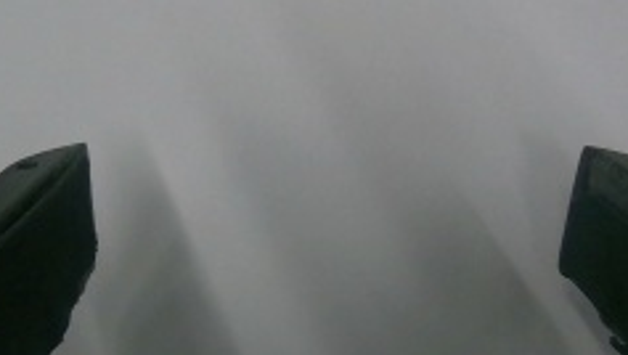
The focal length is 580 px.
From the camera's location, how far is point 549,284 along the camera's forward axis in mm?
118

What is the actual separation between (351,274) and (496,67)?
60mm

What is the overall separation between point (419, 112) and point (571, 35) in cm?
4.3

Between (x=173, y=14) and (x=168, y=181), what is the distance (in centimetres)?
4.4

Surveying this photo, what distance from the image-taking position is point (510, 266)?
119 millimetres

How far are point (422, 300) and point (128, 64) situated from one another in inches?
3.32

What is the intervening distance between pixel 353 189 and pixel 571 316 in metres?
0.048

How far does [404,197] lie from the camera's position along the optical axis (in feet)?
0.404

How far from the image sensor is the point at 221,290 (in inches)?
4.54

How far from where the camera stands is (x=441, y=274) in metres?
0.118

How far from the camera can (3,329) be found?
0.210 ft

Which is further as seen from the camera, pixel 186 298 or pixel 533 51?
pixel 533 51

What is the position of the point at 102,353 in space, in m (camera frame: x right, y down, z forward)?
(-0.041, 0.034, 0.110)

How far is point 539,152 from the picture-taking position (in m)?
0.128

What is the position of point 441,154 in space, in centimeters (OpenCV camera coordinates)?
(2.7, -0.5, 12.7)

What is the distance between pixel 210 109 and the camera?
0.130m

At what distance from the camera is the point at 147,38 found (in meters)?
0.136

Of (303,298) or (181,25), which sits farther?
(181,25)

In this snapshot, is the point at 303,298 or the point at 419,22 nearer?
the point at 303,298

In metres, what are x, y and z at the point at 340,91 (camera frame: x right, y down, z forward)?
(0.006, -0.020, 0.132)

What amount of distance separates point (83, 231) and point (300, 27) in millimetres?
76
